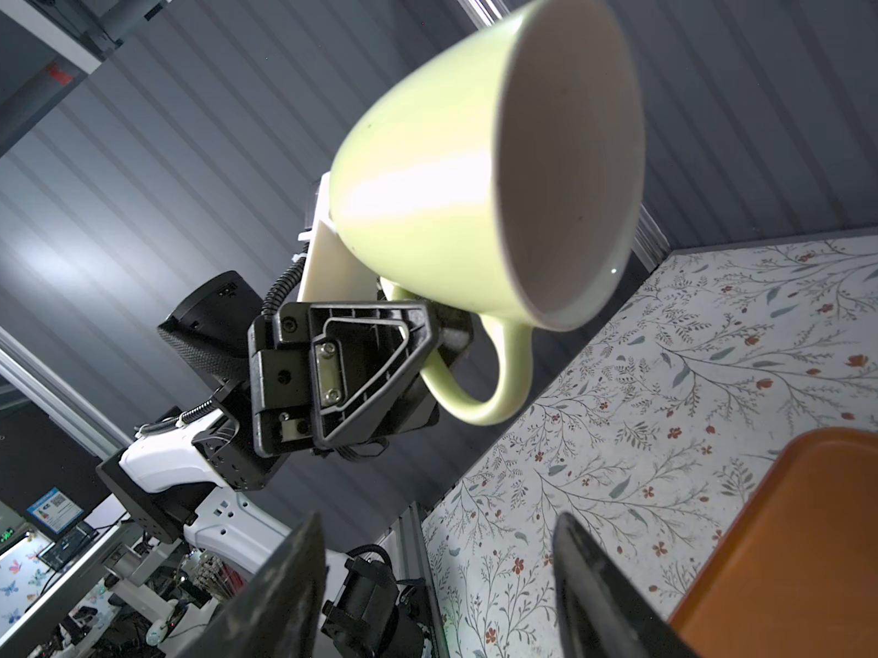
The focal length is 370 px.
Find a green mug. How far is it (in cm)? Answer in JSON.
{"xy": [488, 170], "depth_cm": 8.3}
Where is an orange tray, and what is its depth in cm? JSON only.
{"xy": [843, 567], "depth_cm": 26.5}
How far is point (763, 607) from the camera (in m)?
0.280
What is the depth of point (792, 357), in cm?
40.9
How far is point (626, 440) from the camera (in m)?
0.493
